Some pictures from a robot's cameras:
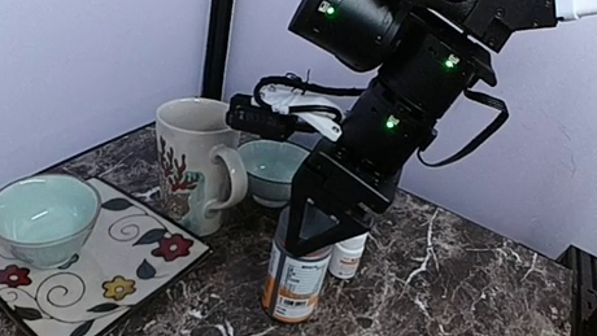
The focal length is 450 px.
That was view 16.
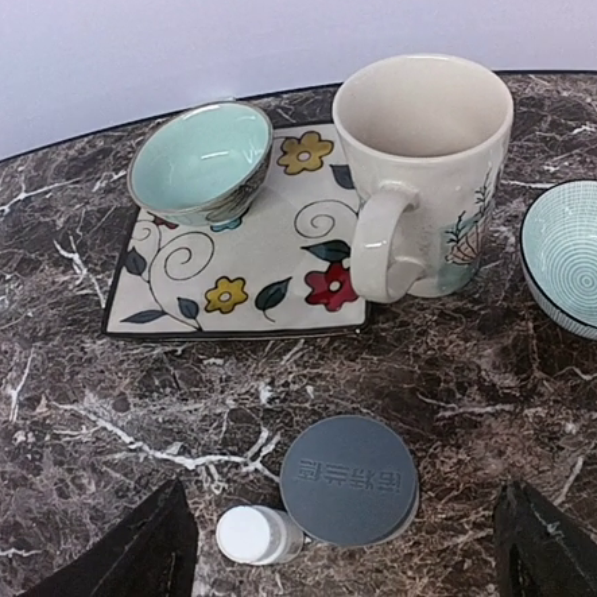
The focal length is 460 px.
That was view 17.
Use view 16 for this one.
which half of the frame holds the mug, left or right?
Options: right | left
left
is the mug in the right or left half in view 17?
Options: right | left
right
